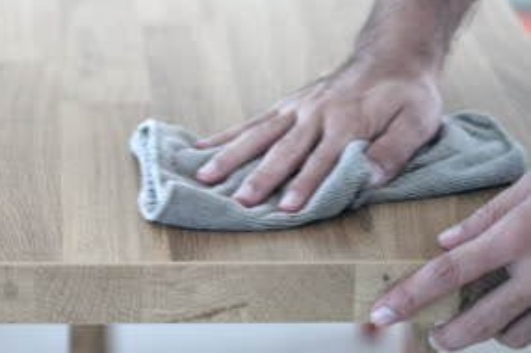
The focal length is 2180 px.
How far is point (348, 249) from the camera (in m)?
1.467
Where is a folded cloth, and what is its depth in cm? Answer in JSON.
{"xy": [338, 194], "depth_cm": 149.7}
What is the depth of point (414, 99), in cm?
159.4
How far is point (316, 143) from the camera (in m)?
1.565
